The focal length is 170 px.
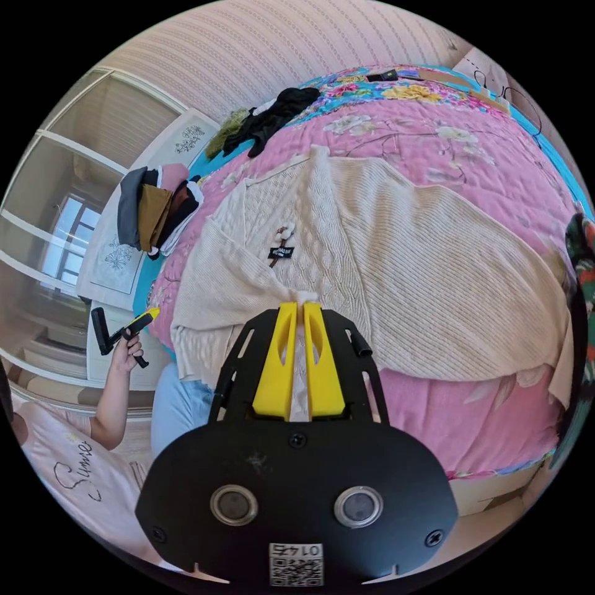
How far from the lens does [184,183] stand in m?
0.499

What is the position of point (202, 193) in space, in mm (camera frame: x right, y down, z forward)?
(-415, -475, 601)

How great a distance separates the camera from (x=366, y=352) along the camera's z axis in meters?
0.078

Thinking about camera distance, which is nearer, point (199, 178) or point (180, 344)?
point (180, 344)

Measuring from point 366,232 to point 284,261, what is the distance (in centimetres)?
12.7

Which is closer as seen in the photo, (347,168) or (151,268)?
(347,168)

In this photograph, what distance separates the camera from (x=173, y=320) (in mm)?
380

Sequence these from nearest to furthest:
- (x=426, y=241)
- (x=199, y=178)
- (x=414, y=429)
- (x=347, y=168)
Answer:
(x=414, y=429), (x=426, y=241), (x=347, y=168), (x=199, y=178)

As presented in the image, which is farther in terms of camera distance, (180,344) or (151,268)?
(151,268)

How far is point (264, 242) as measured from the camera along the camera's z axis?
0.304 metres

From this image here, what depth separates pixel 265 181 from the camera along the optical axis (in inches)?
14.83

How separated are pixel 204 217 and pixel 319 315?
0.597 meters

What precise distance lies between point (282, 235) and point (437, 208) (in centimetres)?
22.8

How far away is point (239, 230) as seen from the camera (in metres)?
0.372

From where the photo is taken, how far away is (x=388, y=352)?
0.164 meters

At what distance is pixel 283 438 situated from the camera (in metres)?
0.044

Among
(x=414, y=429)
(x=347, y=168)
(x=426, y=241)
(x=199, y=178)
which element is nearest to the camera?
(x=414, y=429)

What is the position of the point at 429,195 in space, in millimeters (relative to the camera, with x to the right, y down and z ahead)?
(181, -147, 169)

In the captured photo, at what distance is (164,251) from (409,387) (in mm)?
882

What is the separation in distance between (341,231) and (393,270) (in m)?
0.087

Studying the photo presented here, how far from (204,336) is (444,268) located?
16.18 inches

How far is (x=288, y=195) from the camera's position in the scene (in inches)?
12.44

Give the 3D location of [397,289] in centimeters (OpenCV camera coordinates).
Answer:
(11.1, -1.5, 17.3)
